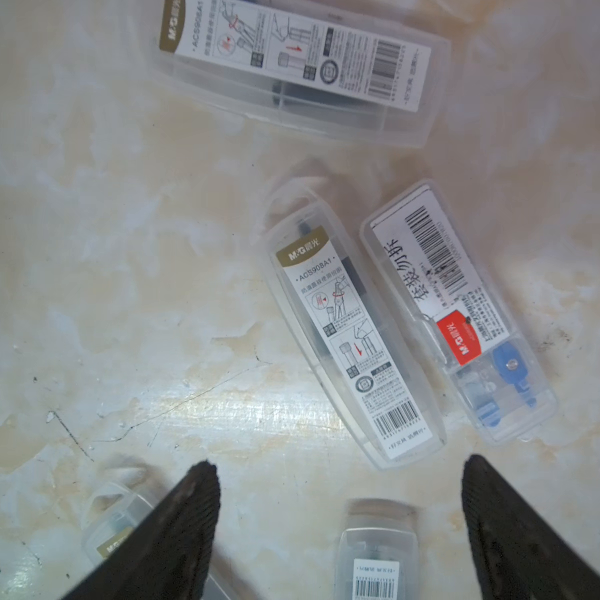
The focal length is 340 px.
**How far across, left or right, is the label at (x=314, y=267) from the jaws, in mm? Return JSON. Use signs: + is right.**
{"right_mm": -14}

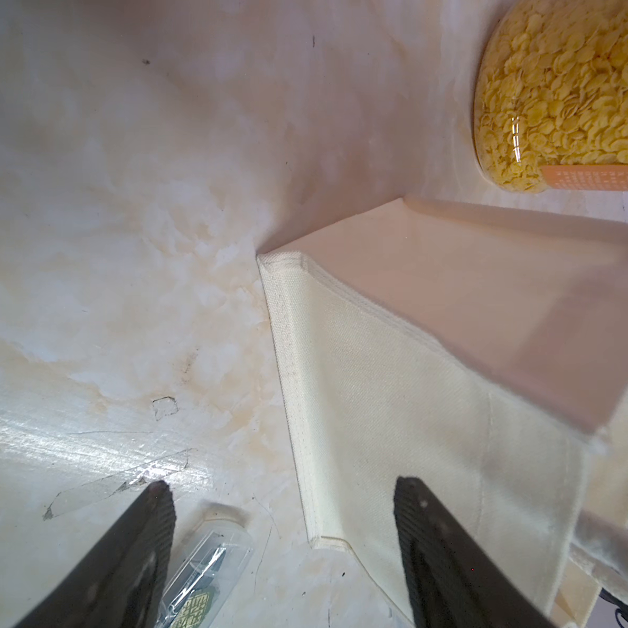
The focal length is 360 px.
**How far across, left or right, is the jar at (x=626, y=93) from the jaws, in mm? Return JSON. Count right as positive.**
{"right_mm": 199}

